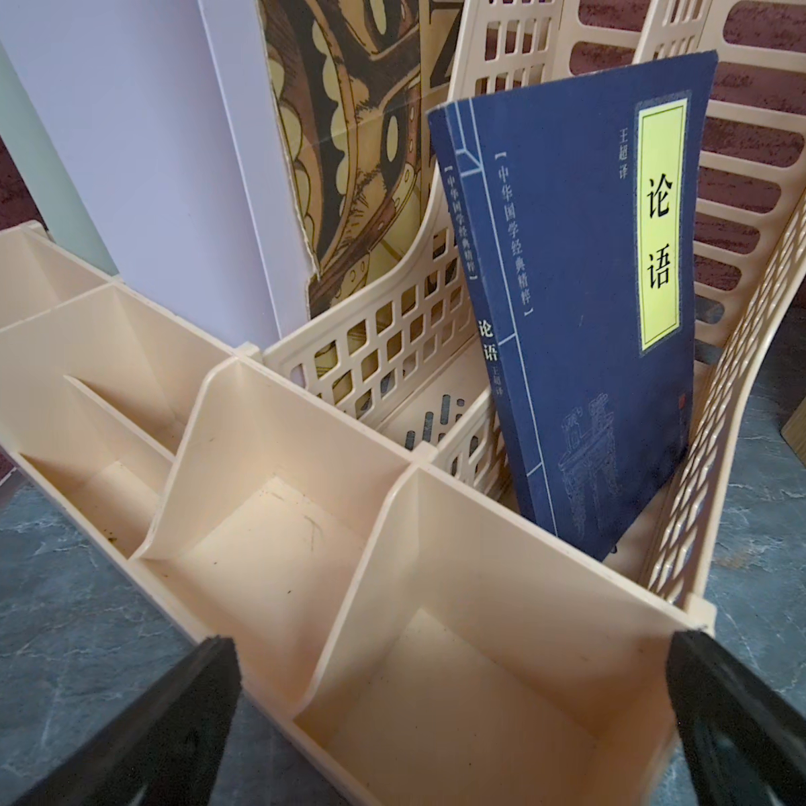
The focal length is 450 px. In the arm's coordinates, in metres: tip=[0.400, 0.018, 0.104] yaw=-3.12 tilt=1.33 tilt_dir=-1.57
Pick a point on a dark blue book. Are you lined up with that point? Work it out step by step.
Dark blue book: at (568, 160)
Spot straight below the gripper: (437, 770)
Error right in the picture ≈ 0.036 m
Error up in the picture ≈ 0.127 m
Picture right, in the arm's axes = (cos(yaw), sin(yaw)) = (cos(-3.12), sin(-3.12)) = (-1.000, -0.022)
Picture up, in the arm's axes = (-sin(yaw), cos(yaw)) = (0.022, -1.000)
Move = error right · picture right + error up · picture up = 0.036 · (-1.000, -0.022) + 0.127 · (0.022, -1.000) = (-0.033, -0.128) m
Target = tip + move = (0.400, 0.018) + (-0.033, -0.128) = (0.367, -0.110) m
Length of the move = √((-0.033)² + (-0.128)²) = 0.132 m
Lined up (within 0.02 m)? 0.132 ≥ 0.02, so no
